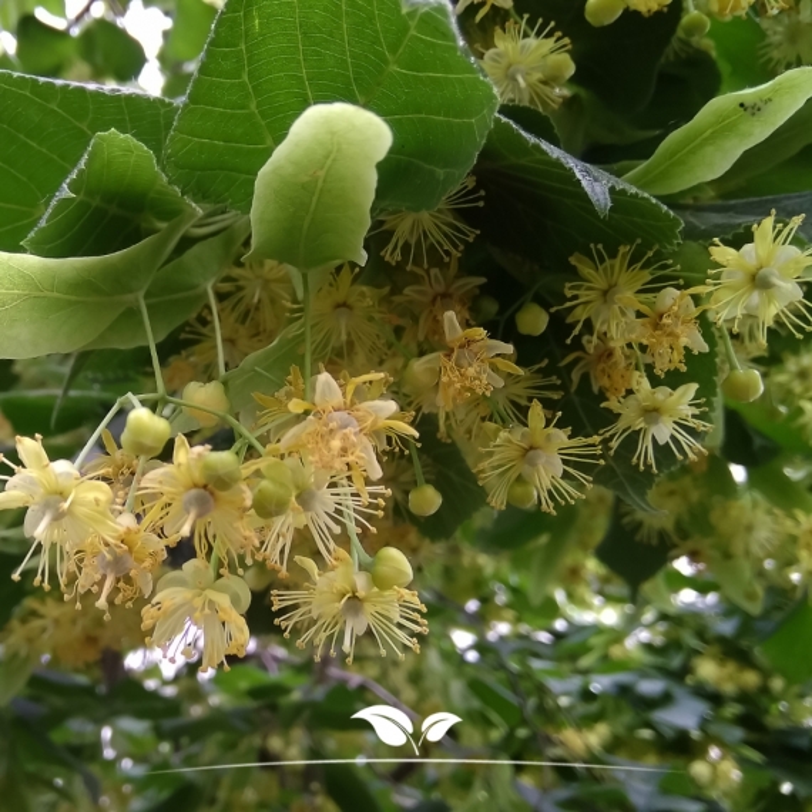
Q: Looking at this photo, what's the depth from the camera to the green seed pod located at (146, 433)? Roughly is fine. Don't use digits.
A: twelve centimetres
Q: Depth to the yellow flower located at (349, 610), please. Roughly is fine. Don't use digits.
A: fourteen centimetres
